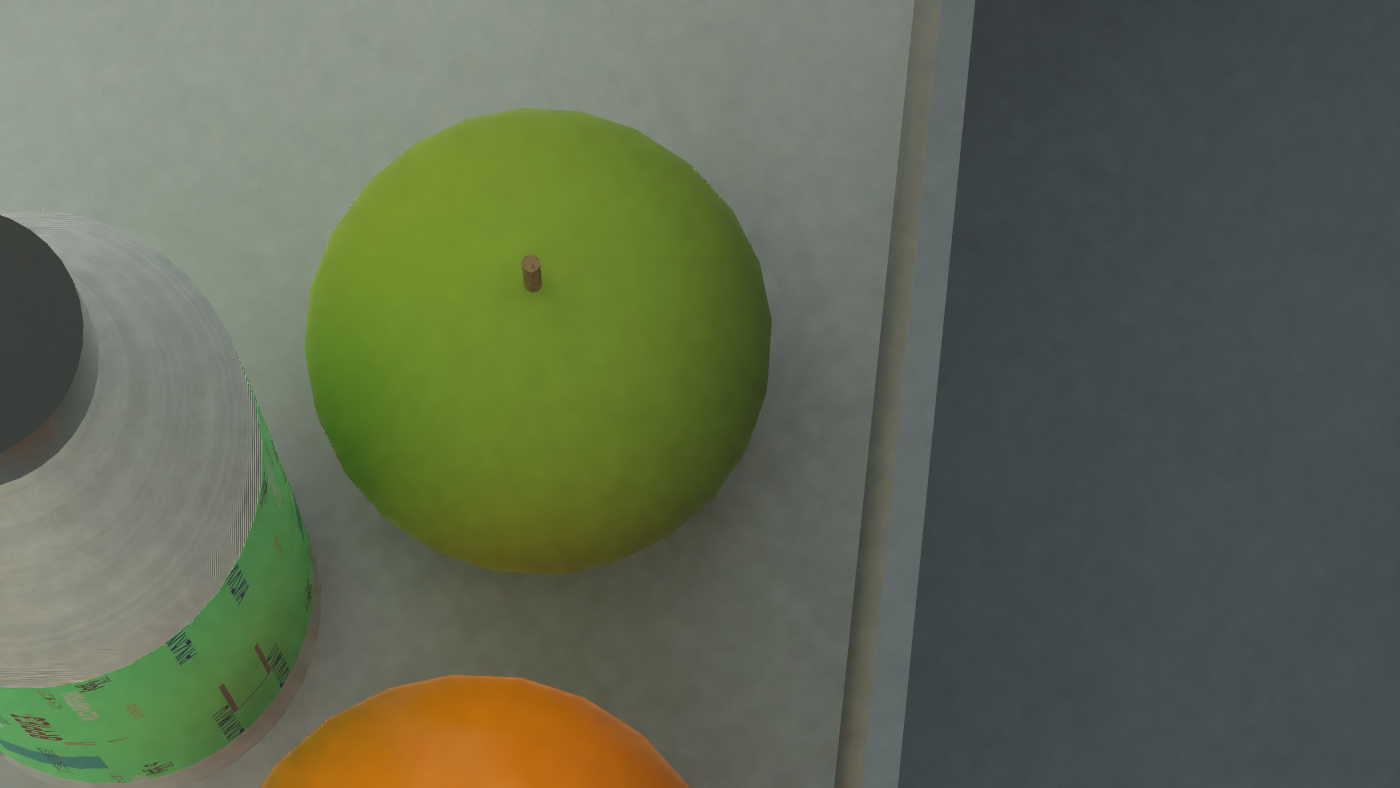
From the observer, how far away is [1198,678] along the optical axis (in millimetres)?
603

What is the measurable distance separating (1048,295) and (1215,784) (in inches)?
3.10

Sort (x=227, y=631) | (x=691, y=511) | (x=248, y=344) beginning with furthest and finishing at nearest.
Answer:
(x=248, y=344) > (x=691, y=511) > (x=227, y=631)

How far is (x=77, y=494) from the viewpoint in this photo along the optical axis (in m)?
0.475

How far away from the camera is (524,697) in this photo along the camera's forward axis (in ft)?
1.812

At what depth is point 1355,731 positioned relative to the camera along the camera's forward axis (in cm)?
60.1

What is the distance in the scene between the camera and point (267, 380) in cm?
61.5

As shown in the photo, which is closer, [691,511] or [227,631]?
[227,631]

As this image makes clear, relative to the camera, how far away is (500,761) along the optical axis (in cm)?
53.9

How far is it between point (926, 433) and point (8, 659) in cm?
11.5

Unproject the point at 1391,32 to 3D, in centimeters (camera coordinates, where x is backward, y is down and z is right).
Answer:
(-62.8, -5.6, 10.8)

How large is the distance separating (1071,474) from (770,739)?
0.061m

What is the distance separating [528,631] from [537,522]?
0.047m

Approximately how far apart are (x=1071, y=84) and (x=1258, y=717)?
0.102 meters

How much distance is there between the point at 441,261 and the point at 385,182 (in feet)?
0.067

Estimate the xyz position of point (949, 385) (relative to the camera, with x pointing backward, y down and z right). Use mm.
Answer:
(-613, -1, 38)

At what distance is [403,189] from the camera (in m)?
0.567

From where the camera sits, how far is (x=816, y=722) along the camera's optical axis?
0.603 metres

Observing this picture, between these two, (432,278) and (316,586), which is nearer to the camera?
(432,278)

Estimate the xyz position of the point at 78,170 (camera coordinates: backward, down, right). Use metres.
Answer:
(-0.623, -0.035, -0.096)

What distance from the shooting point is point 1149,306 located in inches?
24.27

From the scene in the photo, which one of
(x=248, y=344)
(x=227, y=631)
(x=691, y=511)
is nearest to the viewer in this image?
(x=227, y=631)
